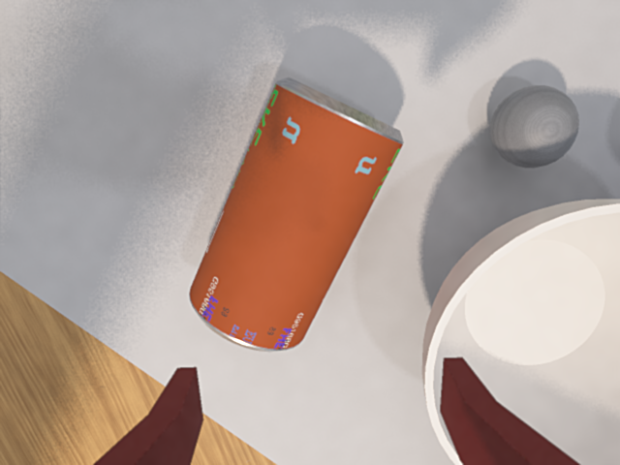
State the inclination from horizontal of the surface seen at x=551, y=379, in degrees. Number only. 50
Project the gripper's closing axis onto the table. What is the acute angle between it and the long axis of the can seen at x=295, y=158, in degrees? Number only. 63
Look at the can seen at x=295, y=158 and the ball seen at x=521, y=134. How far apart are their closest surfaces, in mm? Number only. 46
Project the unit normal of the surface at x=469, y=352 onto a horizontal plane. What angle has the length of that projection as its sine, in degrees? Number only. 50
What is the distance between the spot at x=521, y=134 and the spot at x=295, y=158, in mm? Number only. 107
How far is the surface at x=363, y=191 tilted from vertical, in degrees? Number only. 44
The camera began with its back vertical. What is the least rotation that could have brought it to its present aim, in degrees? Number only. 74
